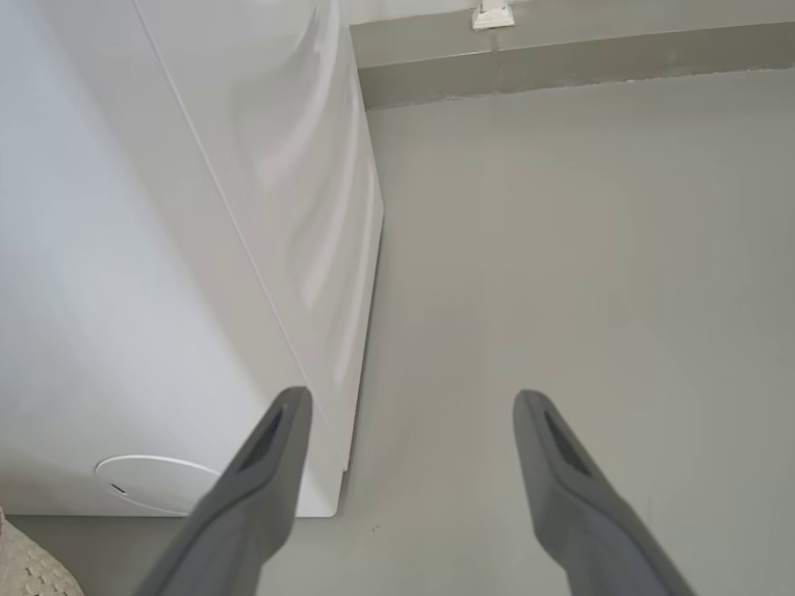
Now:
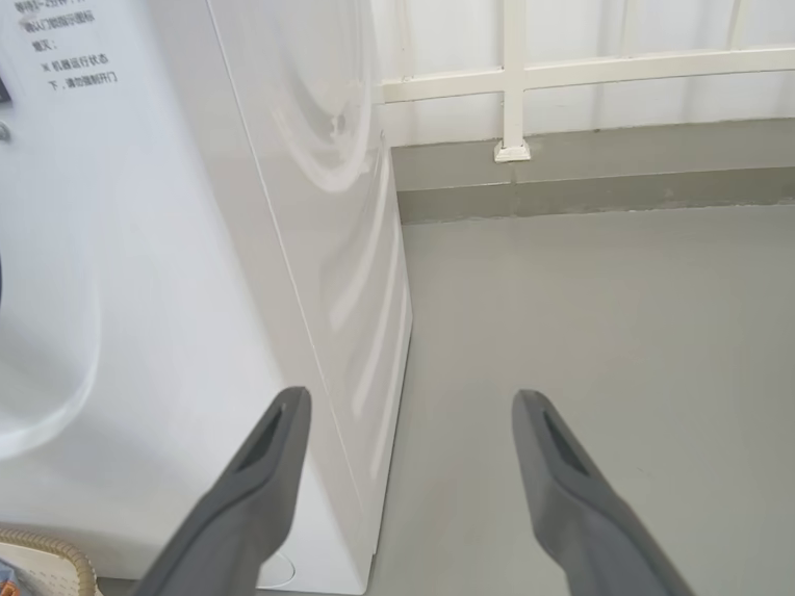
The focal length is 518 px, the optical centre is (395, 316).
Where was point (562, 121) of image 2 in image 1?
out of view
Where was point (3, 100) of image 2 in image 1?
out of view
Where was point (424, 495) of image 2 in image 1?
[401, 403]
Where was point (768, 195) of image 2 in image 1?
[782, 57]
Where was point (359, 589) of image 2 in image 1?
[328, 510]
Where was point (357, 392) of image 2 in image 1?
[308, 281]
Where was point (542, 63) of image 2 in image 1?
out of view
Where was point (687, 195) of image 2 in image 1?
[692, 60]
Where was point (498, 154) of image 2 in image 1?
[477, 20]
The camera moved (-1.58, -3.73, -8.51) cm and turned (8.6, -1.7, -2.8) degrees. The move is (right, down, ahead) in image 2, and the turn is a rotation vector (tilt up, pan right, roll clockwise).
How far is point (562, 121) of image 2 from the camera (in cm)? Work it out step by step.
Match in image 1: out of view, so can't triangulate
Estimated depth ≈ 108.5 cm
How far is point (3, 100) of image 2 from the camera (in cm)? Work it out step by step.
Match in image 1: out of view, so can't triangulate
Estimated depth ≈ 21.1 cm
